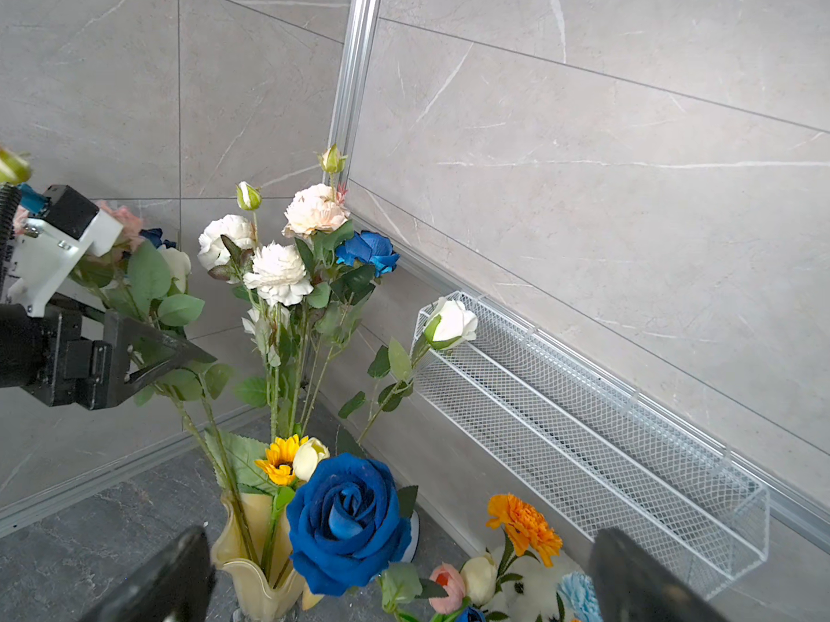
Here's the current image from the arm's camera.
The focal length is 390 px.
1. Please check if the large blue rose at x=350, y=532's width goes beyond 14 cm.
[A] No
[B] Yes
A
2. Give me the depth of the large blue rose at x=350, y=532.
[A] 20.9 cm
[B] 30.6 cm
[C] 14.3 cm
A
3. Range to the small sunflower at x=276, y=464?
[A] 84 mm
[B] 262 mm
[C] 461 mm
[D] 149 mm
C
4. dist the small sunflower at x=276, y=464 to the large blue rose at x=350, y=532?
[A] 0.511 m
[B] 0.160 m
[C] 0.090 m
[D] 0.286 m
D
